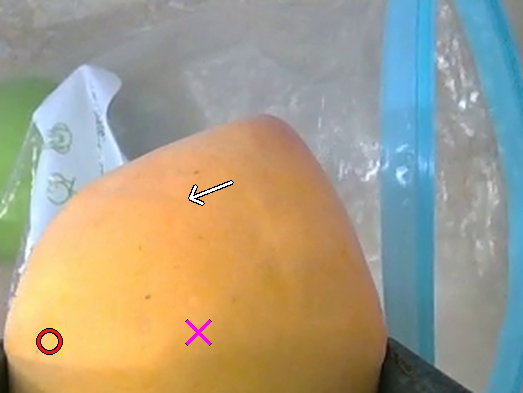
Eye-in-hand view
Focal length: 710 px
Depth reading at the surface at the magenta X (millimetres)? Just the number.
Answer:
112
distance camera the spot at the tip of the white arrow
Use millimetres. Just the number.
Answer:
124
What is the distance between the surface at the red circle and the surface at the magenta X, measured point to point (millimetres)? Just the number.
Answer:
26
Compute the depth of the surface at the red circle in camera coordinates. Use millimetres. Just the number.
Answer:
117
